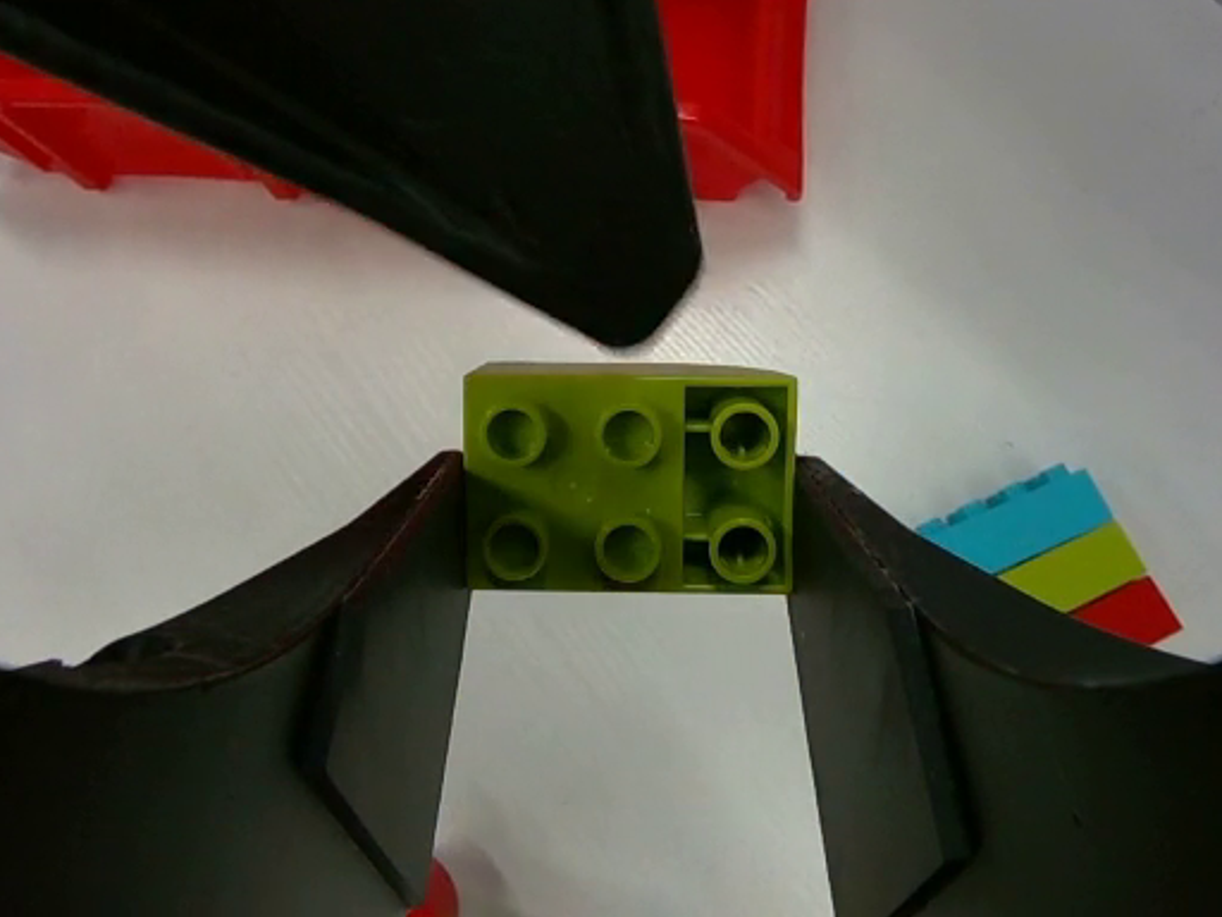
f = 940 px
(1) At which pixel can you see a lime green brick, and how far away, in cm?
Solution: (631, 478), 13.0 cm
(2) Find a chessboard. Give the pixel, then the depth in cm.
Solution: I can't tell, because I don't see any chessboard.
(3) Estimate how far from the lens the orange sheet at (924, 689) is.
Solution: I can't find the orange sheet in this picture.
